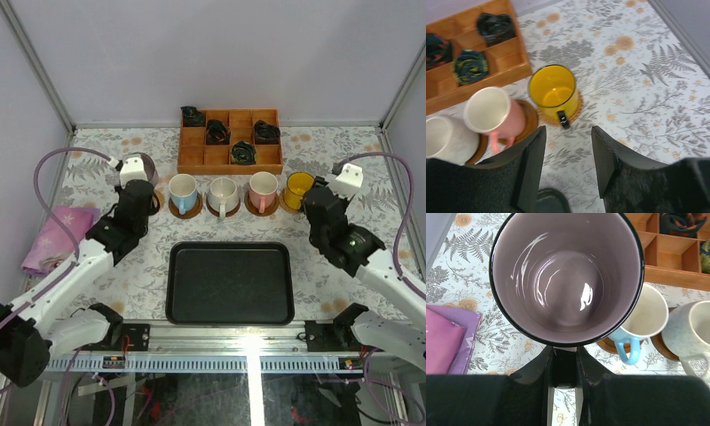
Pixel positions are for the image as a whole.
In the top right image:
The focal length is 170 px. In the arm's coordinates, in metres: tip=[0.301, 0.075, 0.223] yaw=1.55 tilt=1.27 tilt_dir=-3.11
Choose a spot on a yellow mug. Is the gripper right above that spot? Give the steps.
Yellow mug: at (553, 91)
Spot straight below the gripper: (586, 158)
Gap right in the image ≈ -0.068 m
Gap up in the image ≈ 0.147 m
Image right, in the arm's axes = (cos(yaw), sin(yaw)) = (cos(1.55), sin(1.55)) = (0.021, 1.000)
Image up, in the arm's axes = (-sin(yaw), cos(yaw)) = (-1.000, 0.021)
Move = gap right × image right + gap up × image up = -0.068 × (0.021, 1.000) + 0.147 × (-1.000, 0.021) = (-0.148, -0.065) m
New position = tip + move = (0.301, 0.075) + (-0.148, -0.065) = (0.153, 0.010) m
Distance to move = √((-0.148)² + (-0.065)²) = 0.162 m
Lined up (within 0.02 m)? 0.162 ≥ 0.02, so no
